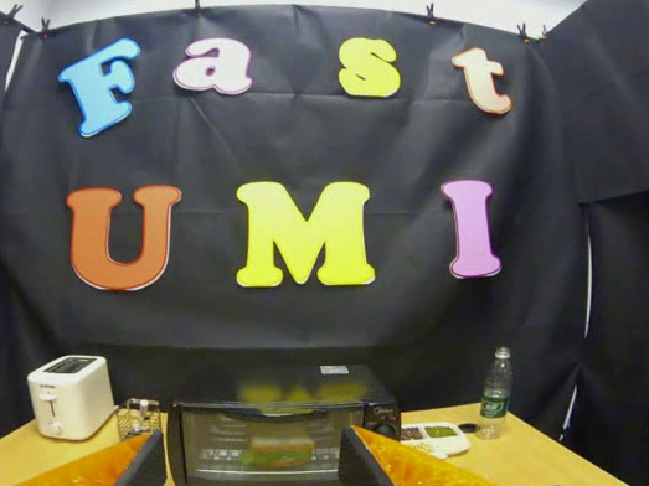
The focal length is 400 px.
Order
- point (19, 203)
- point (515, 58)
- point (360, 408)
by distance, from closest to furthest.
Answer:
point (360, 408), point (19, 203), point (515, 58)

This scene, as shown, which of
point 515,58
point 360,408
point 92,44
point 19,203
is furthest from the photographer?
point 515,58

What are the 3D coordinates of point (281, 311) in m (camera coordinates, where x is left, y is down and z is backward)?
(0.105, 0.193, -0.963)

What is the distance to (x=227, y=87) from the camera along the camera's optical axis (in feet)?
3.437

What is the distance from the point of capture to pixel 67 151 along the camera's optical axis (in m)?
0.945

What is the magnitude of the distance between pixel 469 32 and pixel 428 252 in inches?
36.38

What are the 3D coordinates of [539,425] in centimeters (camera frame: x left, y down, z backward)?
(-73.8, 65.1, -103.3)

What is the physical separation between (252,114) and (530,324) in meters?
1.053

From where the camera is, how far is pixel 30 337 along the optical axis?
33.51 inches

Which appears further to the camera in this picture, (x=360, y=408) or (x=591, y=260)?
(x=591, y=260)

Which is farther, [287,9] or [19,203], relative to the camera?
[287,9]

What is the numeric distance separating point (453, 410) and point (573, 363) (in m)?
0.549

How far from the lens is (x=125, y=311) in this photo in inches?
35.46

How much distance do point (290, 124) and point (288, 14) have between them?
0.484 m

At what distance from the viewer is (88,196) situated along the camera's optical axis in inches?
36.44

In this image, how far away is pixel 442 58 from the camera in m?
1.127

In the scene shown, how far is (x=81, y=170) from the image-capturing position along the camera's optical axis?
3.104ft

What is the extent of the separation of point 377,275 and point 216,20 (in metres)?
1.027

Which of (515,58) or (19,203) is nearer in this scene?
(19,203)

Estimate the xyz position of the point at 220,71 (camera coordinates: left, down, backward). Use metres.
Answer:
(0.287, -0.586, -1.048)

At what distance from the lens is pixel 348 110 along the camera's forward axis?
107.0 centimetres

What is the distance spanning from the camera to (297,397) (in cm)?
54.7

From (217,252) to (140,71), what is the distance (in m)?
0.688
